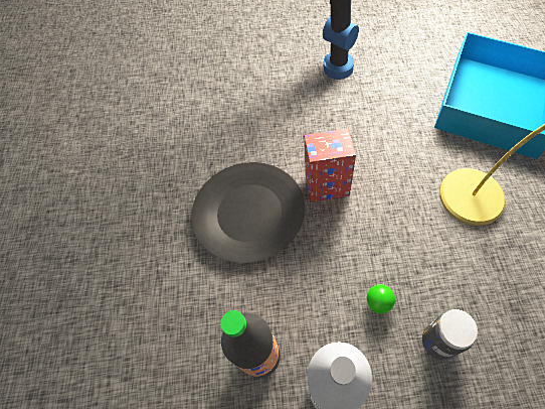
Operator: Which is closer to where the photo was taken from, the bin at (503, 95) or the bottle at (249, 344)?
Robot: The bottle
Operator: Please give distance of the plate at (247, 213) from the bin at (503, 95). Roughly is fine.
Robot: 78 cm
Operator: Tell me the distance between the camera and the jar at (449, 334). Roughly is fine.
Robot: 64 cm
